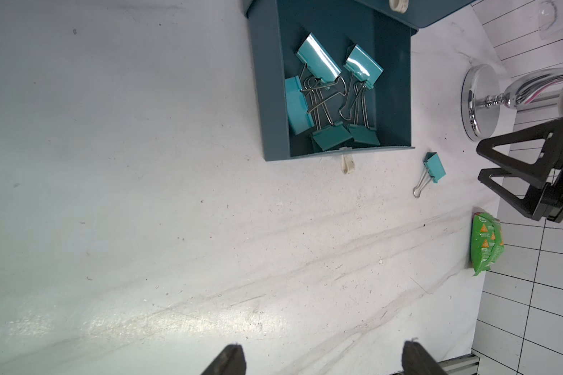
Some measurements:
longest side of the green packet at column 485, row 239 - 13.9 centimeters
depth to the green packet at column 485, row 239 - 57.6 centimeters
